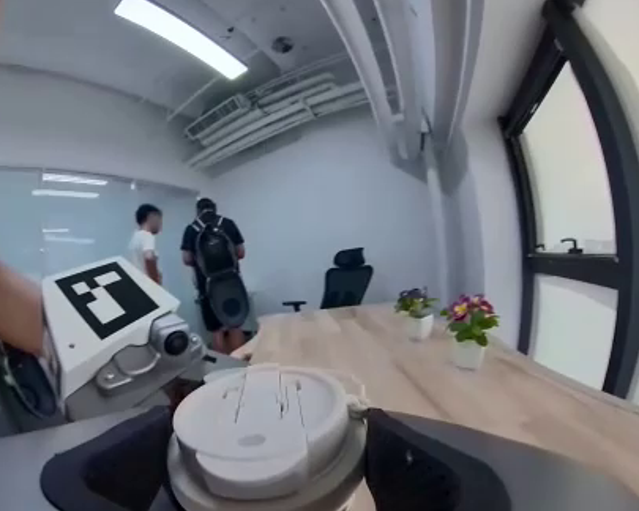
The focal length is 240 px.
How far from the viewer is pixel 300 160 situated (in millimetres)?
3153

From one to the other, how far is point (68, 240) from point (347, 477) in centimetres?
305.1

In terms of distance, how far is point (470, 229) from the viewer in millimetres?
1772

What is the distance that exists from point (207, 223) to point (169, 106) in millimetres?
2175

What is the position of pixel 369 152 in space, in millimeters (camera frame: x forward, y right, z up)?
(2838, 616, 1215)

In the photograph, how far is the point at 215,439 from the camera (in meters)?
0.060

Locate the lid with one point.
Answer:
(267, 432)

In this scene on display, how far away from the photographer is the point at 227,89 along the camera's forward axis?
2.780 meters

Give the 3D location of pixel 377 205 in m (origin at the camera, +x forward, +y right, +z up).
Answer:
(2.815, 0.671, 0.570)

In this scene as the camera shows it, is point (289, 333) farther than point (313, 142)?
No

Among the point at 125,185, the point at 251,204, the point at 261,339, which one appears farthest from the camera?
the point at 251,204

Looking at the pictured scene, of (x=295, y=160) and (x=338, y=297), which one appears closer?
(x=338, y=297)

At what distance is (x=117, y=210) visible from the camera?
225.3 centimetres

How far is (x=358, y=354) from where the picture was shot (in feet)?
2.011

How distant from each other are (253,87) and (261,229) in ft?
6.387

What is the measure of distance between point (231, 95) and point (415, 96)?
256.4 centimetres

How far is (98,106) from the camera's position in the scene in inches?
75.71

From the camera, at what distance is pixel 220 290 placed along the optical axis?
6.345ft
